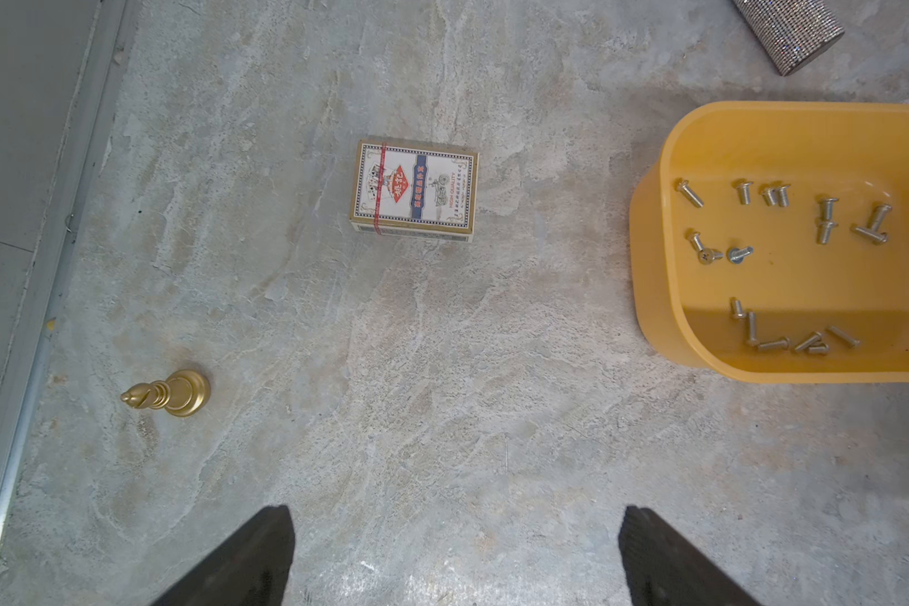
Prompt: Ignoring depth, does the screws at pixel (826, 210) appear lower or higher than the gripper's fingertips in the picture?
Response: higher

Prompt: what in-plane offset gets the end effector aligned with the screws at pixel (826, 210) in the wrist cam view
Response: 28.3 centimeters to the right; 2.0 centimeters up

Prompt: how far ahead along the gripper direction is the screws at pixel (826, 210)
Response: 22.6 centimeters

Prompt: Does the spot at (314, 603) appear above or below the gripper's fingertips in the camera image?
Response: below

